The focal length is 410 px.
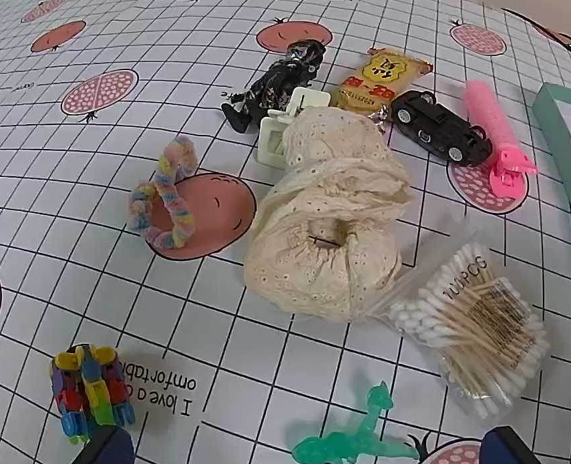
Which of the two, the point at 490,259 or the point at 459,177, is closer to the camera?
the point at 490,259

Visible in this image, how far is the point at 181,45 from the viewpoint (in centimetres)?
36.0

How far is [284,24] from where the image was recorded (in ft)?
1.229

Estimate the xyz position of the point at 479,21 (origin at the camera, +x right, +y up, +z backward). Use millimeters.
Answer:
(218, 260, -403)

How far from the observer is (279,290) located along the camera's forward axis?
204 millimetres

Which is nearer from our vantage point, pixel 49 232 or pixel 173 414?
pixel 173 414

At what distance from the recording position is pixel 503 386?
16.3 centimetres

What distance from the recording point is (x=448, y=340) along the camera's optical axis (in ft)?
0.580

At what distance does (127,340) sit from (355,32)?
1.105 feet

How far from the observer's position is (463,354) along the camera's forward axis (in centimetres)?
17.1

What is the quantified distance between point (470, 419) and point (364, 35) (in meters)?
0.341

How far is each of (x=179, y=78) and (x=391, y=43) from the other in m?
0.195

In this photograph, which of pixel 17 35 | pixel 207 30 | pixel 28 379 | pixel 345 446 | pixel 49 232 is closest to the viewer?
pixel 345 446

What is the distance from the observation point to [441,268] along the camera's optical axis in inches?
7.78

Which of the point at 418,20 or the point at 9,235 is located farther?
the point at 418,20

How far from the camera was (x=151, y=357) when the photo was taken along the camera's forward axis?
0.658 ft

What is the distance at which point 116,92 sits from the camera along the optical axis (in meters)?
0.324

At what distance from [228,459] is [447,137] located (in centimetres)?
23.2

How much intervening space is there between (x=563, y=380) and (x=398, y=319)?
0.112 m

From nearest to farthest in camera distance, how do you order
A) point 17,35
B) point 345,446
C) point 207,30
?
point 345,446, point 207,30, point 17,35

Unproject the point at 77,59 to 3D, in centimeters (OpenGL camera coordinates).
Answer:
(-21.3, 19.0, -36.6)

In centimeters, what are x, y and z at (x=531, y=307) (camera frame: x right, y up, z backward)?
(14.8, -3.9, -21.3)

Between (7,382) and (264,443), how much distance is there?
16.0cm
